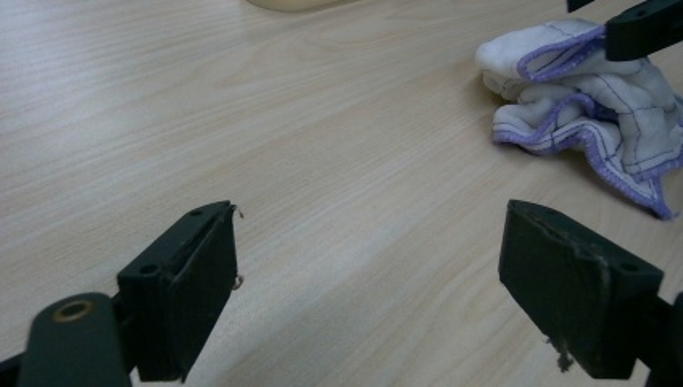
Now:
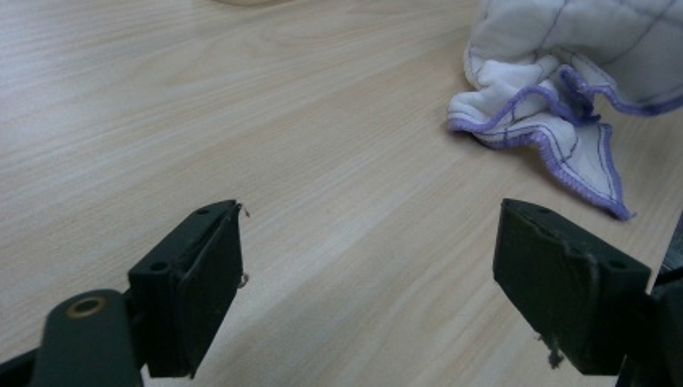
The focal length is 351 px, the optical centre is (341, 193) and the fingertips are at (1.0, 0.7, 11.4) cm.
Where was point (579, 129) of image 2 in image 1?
[624, 129]
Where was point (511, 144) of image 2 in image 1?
[559, 148]
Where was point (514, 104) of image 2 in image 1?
[557, 113]
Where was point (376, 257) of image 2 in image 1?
[419, 251]
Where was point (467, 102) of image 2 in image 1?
[514, 114]
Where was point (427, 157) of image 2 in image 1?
[468, 157]
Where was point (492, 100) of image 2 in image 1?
[537, 113]
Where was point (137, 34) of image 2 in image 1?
[193, 40]
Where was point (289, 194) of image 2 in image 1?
[334, 191]
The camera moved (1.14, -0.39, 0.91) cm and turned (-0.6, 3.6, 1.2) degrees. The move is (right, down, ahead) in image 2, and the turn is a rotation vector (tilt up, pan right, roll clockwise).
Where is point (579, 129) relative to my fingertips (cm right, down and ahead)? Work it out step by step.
Match in image 1: (624, 129)
Lens distortion: small
Corrected for the turn = (624, 129) rotated by (0.6, -3.6, -1.2) degrees = (588, 123)
Parallax in x = 588 − 579 = 9 px, too small to triangulate
Depth ≈ 20.3 cm
Right of the camera = (x − centre x) × depth ÷ focal length = (579 − 341) × 20.3 ÷ 351 = 13.8 cm
Down from the camera = (y − centre y) × depth ÷ focal length = (129 − 193) × 20.3 ÷ 351 = -3.7 cm
Offset = (right, down, depth) − fingertips = (13.8, -3.7, 20.3) − (1.0, 0.7, 11.4) = (12.8, -4.4, 8.9) cm
Between the fingers? no
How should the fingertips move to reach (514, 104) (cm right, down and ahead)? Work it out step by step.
Match in image 1: (557, 113)
Lens distortion: small, but the parallax is too slight for a reliable depth
Depth ≈ 19.5 cm
Right of the camera = (x − centre x) × depth ÷ focal length = (514 − 341) × 19.5 ÷ 351 = 9.6 cm
Down from the camera = (y − centre y) × depth ÷ focal length = (104 − 193) × 19.5 ÷ 351 = -4.9 cm
Offset = (right, down, depth) − fingertips = (9.6, -4.9, 19.5) − (1.0, 0.7, 11.4) = (8.6, -5.6, 8.1) cm
Between the fingers? no
